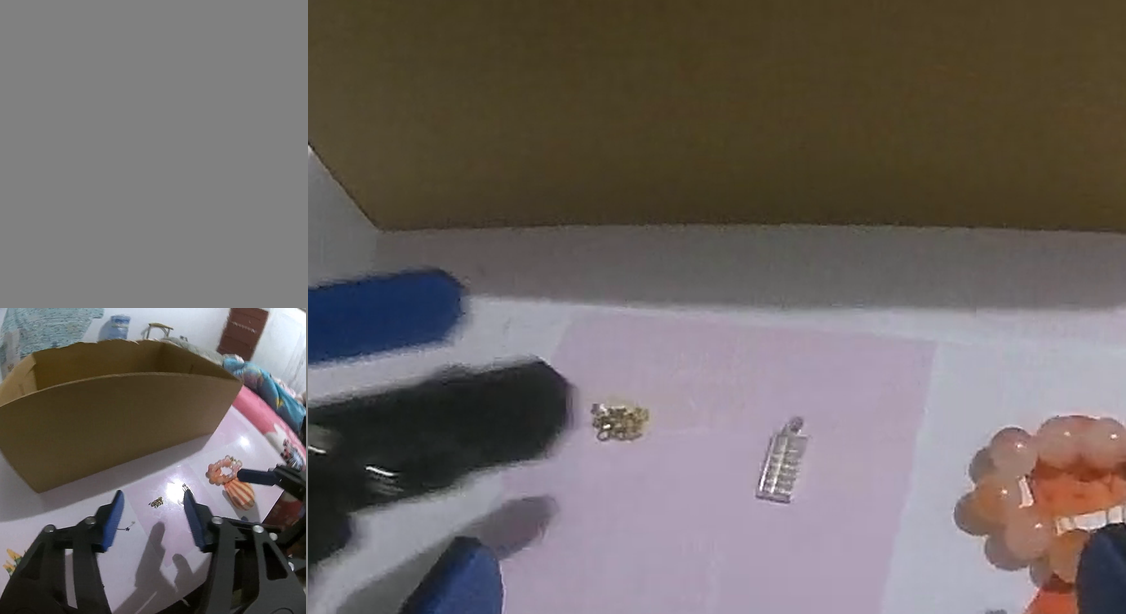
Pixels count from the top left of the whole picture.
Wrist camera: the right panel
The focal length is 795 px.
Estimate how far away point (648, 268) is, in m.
0.208
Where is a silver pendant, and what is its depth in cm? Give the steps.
Position in the image: (785, 468)
Edges: (772, 502), (795, 417)
Size in the image = √((795 - 772)² + (502 - 417)²) = 88 px
Physical size ≈ 1.9 cm
Depth = focal length × physical size / size in the image = 795 × 1.9 / 88 = 17.2 cm
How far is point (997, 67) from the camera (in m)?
0.145
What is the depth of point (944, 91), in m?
0.154
